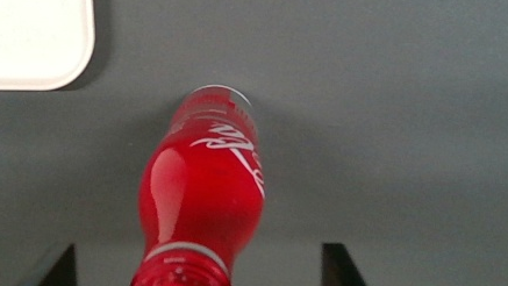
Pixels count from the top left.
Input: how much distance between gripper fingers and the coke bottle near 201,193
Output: 2.1 cm
